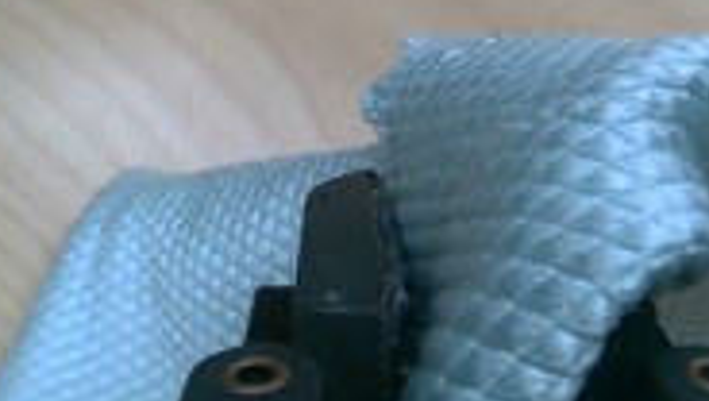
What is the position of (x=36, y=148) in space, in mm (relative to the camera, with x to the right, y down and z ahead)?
(-67, -11, 176)

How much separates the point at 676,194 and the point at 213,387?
0.043 meters

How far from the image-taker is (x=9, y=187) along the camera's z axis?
173 mm

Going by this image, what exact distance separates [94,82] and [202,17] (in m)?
0.028

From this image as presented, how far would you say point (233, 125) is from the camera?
0.180 metres

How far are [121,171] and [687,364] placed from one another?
13.0 cm

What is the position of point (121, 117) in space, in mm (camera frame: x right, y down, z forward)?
(-50, -18, 180)

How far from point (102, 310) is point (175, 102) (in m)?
0.051

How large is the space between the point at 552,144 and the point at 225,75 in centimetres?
12.2

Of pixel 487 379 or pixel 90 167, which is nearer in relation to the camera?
pixel 487 379

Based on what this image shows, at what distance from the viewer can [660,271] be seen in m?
0.073

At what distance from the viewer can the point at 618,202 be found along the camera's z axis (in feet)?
0.238

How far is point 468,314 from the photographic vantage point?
0.074 metres

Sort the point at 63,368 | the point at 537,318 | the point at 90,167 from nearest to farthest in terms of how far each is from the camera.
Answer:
the point at 537,318 → the point at 63,368 → the point at 90,167

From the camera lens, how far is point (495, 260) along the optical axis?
74mm

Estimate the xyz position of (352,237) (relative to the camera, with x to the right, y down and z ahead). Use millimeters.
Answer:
(0, 4, 86)

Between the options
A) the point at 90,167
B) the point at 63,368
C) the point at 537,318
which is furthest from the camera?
the point at 90,167

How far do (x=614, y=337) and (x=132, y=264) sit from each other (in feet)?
0.346

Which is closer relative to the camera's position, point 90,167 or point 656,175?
point 656,175

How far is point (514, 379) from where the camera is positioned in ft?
0.231

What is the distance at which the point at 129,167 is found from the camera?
17.6 cm

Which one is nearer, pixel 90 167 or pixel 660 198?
pixel 660 198

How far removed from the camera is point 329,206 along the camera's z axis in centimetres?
9.2
